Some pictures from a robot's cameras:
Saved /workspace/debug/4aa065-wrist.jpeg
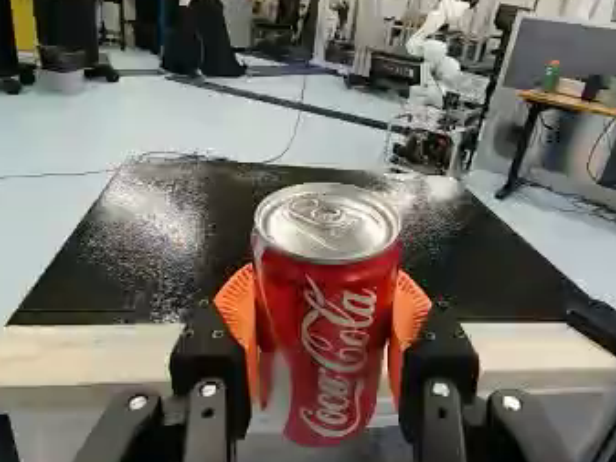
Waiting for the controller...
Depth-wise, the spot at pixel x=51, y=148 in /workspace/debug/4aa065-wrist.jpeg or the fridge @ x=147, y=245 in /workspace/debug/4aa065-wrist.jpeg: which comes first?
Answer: The fridge @ x=147, y=245 in /workspace/debug/4aa065-wrist.jpeg is in front.
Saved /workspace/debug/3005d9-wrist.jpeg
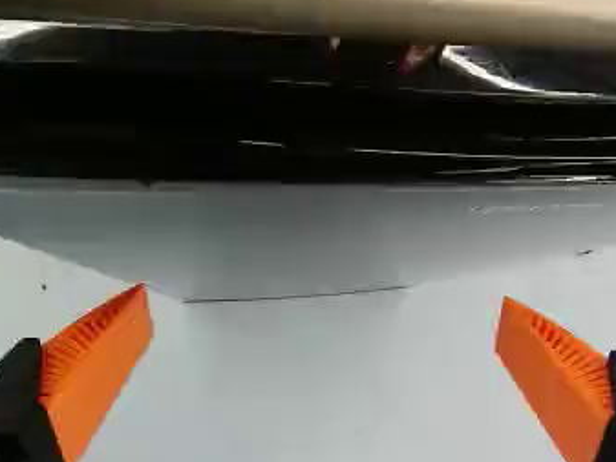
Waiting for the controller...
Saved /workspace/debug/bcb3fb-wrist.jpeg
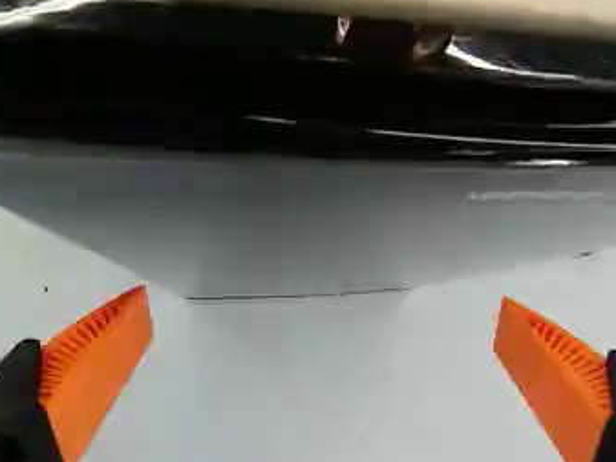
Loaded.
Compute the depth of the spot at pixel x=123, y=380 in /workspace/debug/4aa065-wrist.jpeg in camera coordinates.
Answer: About 0.28 m.
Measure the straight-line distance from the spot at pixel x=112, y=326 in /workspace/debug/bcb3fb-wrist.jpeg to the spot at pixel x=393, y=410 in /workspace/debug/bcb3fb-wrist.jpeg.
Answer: Close to 0.86 m.
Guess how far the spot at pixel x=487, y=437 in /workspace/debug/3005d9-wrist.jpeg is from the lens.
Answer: It's 0.93 m away.
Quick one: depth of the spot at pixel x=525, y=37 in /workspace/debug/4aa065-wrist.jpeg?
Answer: 2.99 m from the camera.
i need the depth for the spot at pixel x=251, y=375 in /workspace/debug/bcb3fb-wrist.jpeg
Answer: I'd estimate 0.86 m.
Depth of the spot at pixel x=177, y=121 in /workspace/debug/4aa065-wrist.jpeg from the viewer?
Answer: Maybe 3.54 m.
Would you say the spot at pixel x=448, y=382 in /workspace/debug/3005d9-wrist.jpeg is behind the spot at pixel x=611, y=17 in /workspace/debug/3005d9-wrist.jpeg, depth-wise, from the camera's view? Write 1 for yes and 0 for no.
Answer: 1
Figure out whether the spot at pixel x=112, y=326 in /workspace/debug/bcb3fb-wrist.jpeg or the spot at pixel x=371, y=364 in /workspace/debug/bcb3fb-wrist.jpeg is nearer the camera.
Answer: The spot at pixel x=112, y=326 in /workspace/debug/bcb3fb-wrist.jpeg is nearer the lens.
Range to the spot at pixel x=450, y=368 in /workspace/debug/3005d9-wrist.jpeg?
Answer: The camera is 0.95 m from the spot at pixel x=450, y=368 in /workspace/debug/3005d9-wrist.jpeg.
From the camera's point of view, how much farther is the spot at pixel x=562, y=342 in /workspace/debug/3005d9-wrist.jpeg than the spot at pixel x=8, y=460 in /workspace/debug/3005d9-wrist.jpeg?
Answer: Close to 0.03 m.
